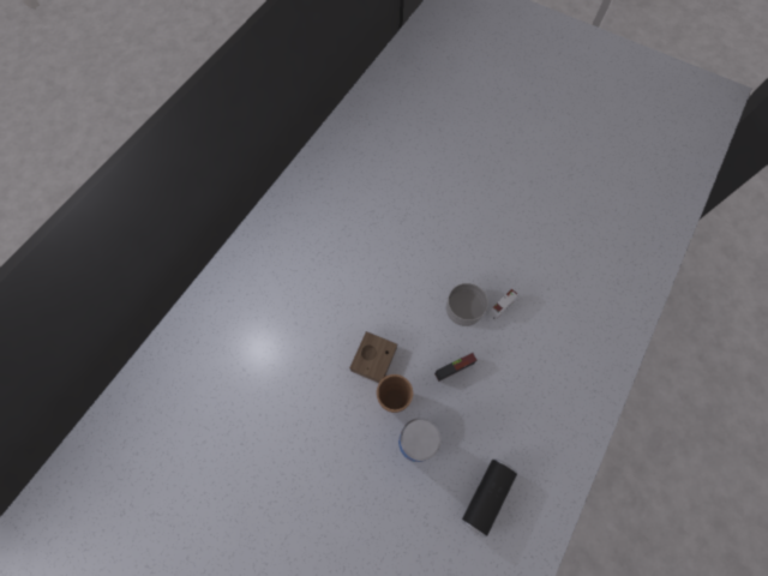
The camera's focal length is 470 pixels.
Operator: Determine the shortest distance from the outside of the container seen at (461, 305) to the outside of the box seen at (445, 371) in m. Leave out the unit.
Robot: 0.067
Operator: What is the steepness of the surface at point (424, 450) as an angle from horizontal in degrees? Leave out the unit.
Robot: 1
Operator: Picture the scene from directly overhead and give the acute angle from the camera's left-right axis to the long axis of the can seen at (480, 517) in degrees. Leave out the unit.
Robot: 58
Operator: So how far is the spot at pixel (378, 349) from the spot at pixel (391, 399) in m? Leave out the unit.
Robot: 0.106
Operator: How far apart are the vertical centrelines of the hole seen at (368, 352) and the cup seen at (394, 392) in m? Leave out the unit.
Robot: 0.105
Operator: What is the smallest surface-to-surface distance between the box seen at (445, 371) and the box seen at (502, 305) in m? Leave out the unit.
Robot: 0.102
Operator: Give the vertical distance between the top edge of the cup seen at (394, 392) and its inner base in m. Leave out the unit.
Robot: 0.089
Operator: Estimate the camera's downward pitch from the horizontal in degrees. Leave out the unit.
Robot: 68
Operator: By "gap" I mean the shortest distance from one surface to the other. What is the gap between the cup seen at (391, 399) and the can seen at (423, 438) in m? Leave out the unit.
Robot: 0.024
